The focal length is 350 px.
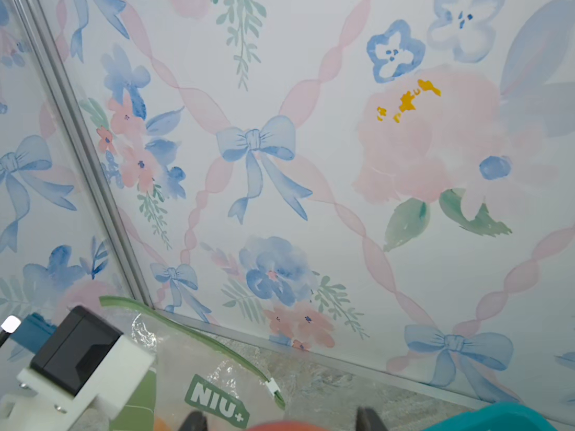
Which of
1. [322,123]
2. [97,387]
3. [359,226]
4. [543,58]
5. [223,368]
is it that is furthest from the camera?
[359,226]

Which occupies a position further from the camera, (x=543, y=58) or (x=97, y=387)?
(x=543, y=58)

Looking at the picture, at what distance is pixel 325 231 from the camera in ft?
1.808

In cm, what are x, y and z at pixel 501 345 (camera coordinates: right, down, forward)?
(30.2, 17.3, 49.2)

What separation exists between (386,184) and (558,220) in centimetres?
19.7

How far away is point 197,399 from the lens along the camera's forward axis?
12.97 inches

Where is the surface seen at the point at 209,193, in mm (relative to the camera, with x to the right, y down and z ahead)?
(-141, -36, 630)

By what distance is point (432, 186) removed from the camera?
1.485 feet

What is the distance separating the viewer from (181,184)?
65.2cm

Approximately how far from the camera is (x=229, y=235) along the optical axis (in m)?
0.649

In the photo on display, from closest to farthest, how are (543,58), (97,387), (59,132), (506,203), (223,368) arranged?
1. (97,387)
2. (223,368)
3. (543,58)
4. (506,203)
5. (59,132)

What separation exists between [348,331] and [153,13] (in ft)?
1.867

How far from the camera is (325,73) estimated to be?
17.98 inches

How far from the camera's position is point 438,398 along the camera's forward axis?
0.532 meters

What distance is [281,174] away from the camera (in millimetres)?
548

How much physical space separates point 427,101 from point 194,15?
33.9 centimetres

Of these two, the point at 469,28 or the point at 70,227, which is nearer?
the point at 469,28

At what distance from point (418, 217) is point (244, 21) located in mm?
339

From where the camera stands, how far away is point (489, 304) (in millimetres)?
478

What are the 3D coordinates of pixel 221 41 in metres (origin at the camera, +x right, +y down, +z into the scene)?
(-0.093, -0.228, 0.503)

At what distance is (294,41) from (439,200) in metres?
0.268

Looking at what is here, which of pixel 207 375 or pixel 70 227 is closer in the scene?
pixel 207 375

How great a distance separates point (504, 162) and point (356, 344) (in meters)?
0.363
